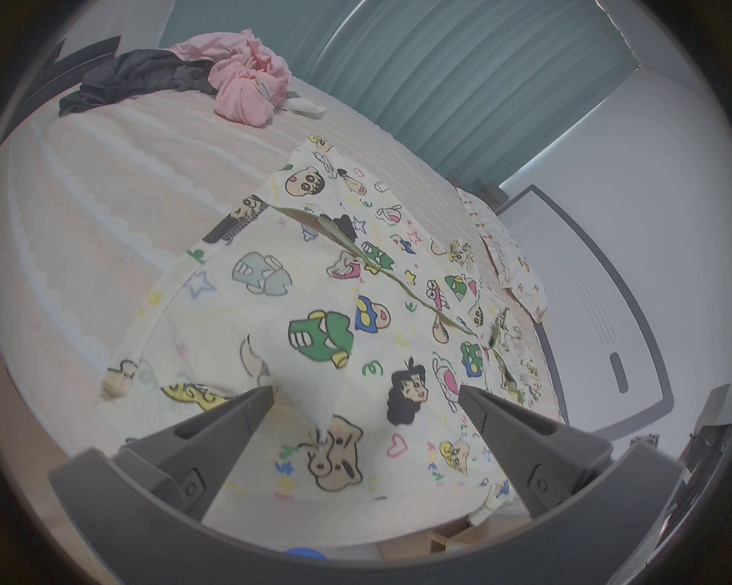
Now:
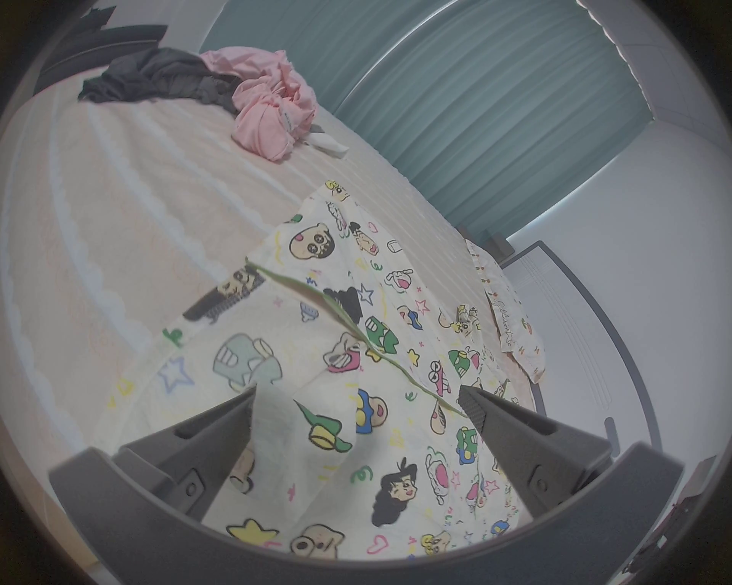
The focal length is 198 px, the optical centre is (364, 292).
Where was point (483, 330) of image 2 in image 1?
[479, 265]
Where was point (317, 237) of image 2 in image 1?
[308, 177]
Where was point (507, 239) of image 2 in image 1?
[499, 186]
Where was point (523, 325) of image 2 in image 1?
[520, 263]
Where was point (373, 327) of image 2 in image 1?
[369, 249]
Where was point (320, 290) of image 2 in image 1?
[317, 215]
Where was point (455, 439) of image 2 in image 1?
[459, 352]
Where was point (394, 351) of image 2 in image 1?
[390, 268]
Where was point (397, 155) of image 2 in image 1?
[378, 112]
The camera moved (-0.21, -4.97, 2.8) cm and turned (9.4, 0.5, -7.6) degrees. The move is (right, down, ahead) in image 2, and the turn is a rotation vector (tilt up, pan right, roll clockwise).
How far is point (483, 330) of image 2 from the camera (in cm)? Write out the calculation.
In image 1: (479, 265)
Lens distortion: too large to triangulate
Estimated depth ≈ 50.3 cm
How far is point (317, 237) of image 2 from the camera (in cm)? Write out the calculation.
In image 1: (308, 177)
Lens distortion: too large to triangulate
Estimated depth ≈ 20.8 cm
